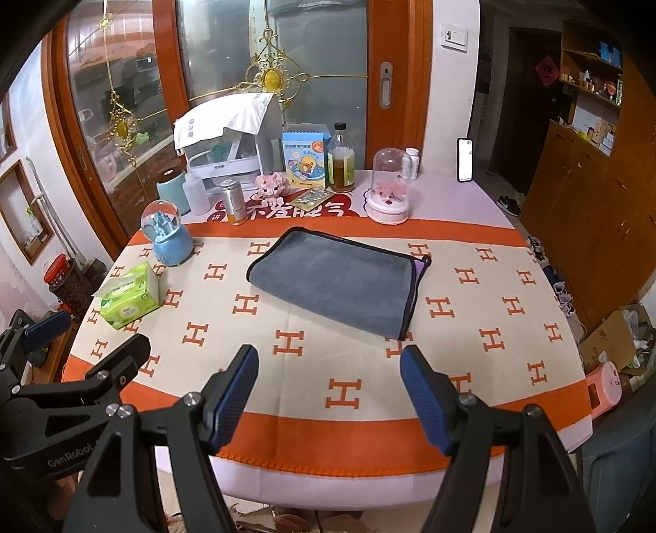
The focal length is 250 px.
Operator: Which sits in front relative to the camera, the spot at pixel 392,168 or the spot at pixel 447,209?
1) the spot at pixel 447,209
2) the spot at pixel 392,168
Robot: 2
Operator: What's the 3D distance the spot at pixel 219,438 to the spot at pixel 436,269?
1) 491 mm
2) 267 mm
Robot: 1
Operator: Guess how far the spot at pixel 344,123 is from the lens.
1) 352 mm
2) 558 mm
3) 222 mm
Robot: 2
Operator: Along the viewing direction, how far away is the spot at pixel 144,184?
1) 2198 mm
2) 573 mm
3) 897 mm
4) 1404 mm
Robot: 3
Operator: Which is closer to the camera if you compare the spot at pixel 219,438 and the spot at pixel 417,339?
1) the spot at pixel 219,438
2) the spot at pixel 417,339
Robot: 1
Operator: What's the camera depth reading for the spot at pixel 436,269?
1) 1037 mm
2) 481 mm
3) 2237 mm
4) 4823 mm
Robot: 2
